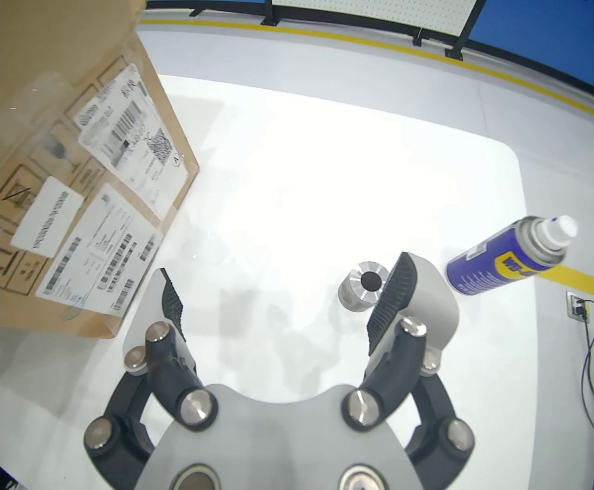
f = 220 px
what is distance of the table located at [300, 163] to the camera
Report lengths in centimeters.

Roughly 30.2 cm from the viewpoint.

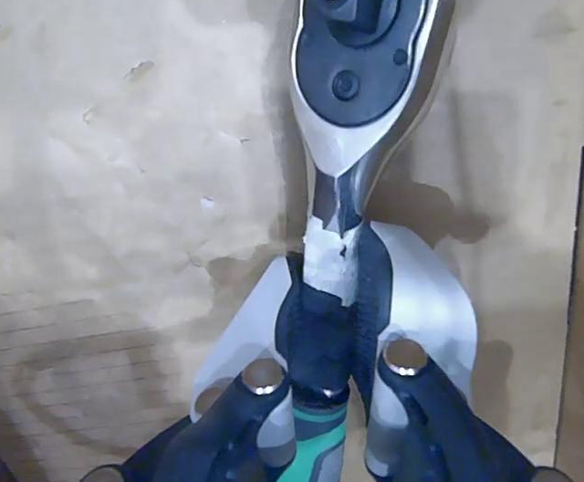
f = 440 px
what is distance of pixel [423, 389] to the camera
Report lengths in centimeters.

Roughly 8.0 cm from the viewpoint.

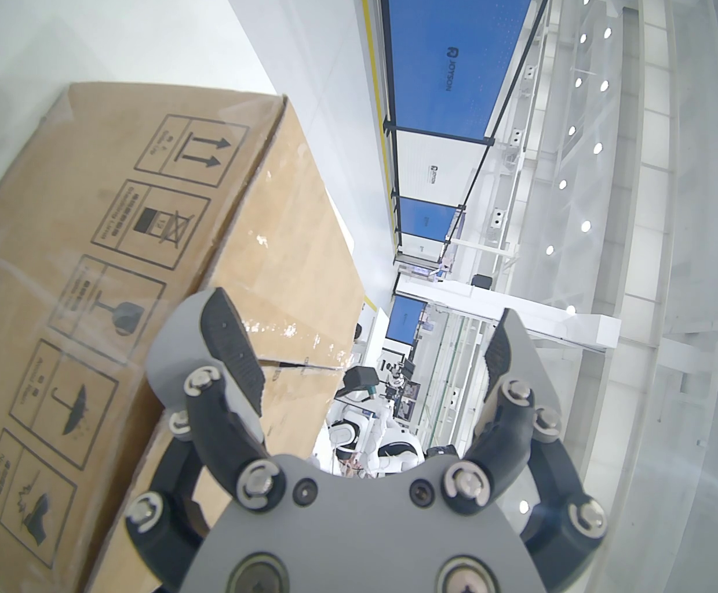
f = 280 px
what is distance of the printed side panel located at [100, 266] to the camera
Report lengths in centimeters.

Roughly 11.0 cm from the viewpoint.

